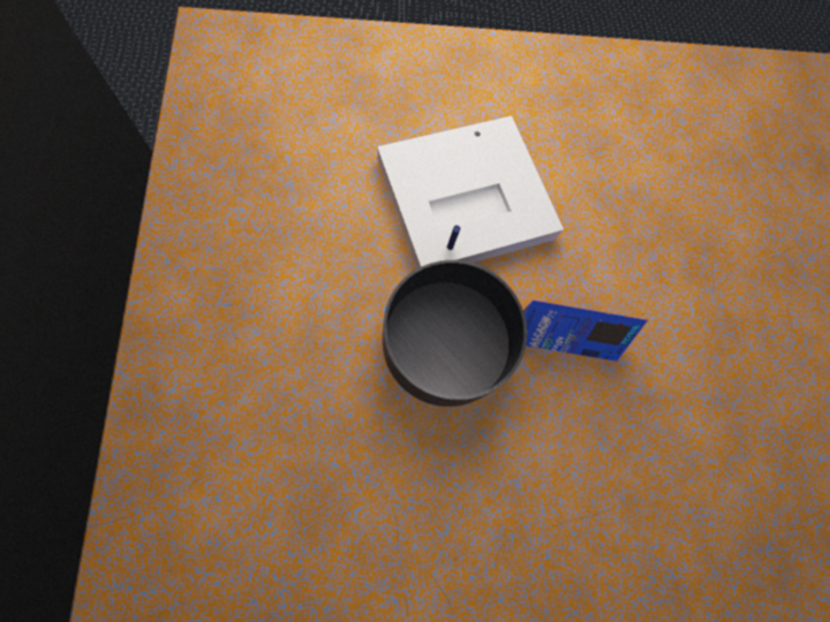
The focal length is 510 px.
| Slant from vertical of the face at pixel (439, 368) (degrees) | 90 |
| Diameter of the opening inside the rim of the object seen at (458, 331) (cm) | 10.8 |
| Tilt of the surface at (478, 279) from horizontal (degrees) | 89 |
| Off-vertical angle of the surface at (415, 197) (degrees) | 90 |
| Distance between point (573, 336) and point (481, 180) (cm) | 16.6 |
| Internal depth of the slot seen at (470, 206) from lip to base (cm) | 0.9 |
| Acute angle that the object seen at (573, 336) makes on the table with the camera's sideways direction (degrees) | 9 |
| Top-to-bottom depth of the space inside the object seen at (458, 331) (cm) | 4.4 |
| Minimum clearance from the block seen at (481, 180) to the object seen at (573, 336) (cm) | 6.2 |
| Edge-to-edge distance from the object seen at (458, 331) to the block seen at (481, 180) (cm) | 0.7 |
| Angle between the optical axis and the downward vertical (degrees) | 19 |
